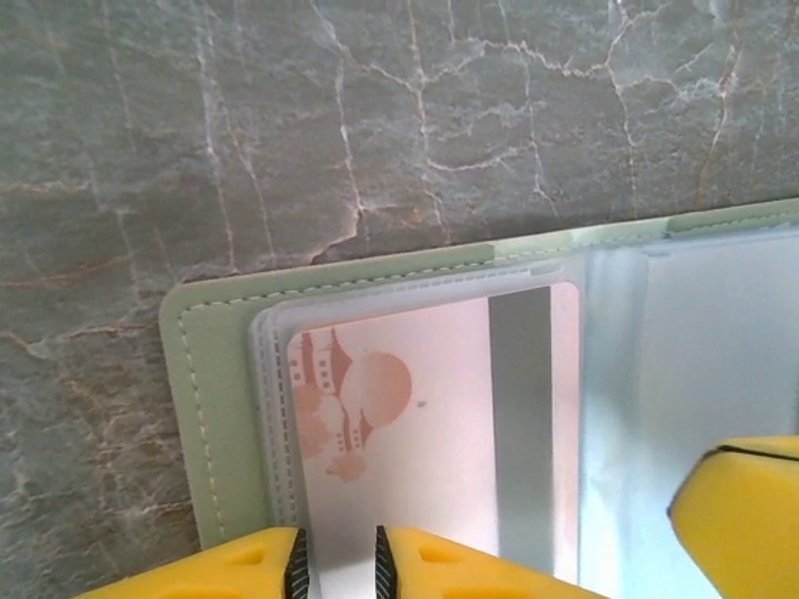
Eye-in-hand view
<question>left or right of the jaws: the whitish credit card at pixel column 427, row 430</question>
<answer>That's right.</answer>
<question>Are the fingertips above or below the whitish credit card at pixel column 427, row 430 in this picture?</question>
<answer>In the picture, the fingertips are below the whitish credit card at pixel column 427, row 430.</answer>
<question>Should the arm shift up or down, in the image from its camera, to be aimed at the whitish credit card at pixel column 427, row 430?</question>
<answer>Up, in the camera frame.</answer>
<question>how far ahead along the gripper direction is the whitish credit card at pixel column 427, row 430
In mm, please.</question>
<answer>Close to 18 mm.</answer>
